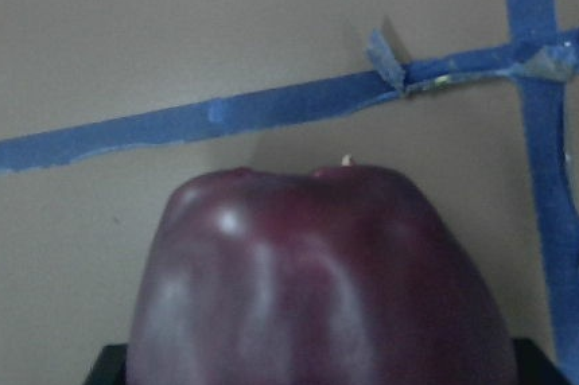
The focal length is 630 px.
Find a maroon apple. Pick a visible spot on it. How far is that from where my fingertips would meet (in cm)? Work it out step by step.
Where the fingertips would meet: pixel (314, 358), depth ≈ 16.0 cm
Maroon apple: pixel (317, 321), depth ≈ 11.5 cm
Ahead = object depth − fingertip depth = 11.5 − 16.0 = -4.5 cm
Right of the fingertips ≈ -0.3 cm
Down from the fingertips ≈ -2.3 cm
Total distance = √(ahead² + right² + down²) = √((-4.5)² + (-0.3)² + (-2.3)²) = 5.1 cm
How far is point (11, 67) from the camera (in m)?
0.174
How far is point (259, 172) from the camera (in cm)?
14.5
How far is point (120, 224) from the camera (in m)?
0.173
